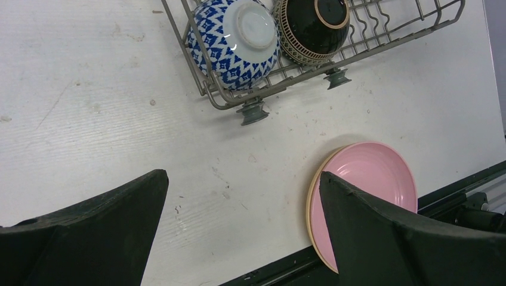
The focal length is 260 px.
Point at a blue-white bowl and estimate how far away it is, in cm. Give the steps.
Position in the image: (236, 25)
Edges: (208, 51), (276, 27)
Size in the image = sqrt((276 - 208)^2 + (51 - 27)^2) = 72 px
Real size ≈ 8.0 cm
Depth = focal length * real size / size in the image = 260 * 8.0 / 72 = 28.9 cm
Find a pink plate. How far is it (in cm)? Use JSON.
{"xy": [367, 163], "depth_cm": 40.7}
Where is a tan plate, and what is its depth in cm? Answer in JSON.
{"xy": [324, 164], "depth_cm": 36.8}
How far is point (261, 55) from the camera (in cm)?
28.8
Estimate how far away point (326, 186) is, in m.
0.135
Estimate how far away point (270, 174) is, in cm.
35.7
